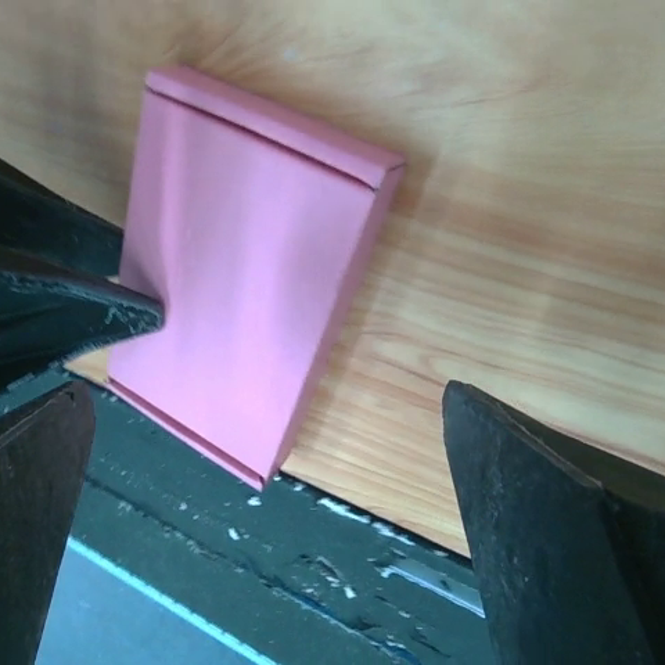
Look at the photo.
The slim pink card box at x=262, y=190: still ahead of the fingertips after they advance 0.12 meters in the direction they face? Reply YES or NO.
NO

